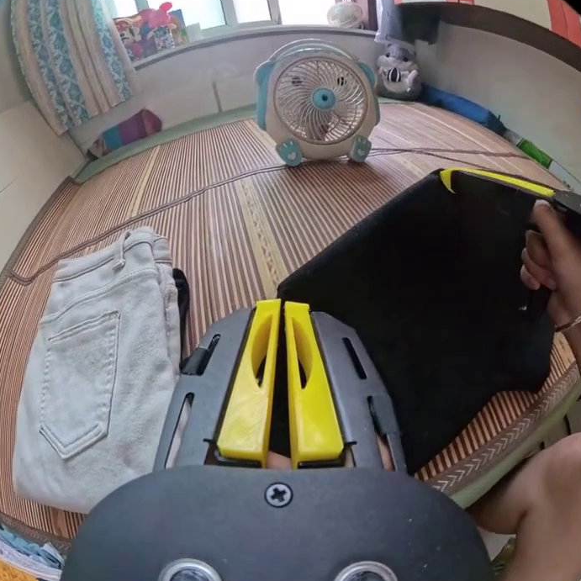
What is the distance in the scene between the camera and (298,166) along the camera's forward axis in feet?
1.96

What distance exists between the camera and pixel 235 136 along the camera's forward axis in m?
0.85

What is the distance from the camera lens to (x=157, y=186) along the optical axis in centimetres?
66.5

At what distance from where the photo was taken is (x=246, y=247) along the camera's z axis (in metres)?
0.41

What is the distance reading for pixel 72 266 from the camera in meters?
0.29

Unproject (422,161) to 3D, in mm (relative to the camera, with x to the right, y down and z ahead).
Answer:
(380, -381, 581)

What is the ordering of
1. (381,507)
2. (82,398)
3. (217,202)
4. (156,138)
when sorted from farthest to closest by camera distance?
(156,138) > (217,202) > (82,398) > (381,507)

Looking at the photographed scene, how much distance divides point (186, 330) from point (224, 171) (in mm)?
508

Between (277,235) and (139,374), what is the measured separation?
319mm

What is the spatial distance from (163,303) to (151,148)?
3.923 ft

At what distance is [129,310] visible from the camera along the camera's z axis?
22.2 cm

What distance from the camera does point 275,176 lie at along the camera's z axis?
1.845 feet

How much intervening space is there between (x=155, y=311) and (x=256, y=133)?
916 mm

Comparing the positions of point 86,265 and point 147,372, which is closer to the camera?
point 147,372

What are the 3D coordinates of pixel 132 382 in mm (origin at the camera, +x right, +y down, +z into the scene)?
(-147, 81, 180)

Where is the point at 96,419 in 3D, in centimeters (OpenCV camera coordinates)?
(-18.6, 11.7, 15.7)

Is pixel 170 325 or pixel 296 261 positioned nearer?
pixel 170 325

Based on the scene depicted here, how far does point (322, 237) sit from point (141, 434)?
1.246 feet

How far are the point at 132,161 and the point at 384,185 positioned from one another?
1116 millimetres

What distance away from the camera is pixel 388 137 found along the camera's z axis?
0.71 m

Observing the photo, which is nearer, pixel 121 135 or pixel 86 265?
pixel 86 265

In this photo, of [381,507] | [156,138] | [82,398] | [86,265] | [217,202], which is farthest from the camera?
[156,138]

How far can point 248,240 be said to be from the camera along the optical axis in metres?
0.42
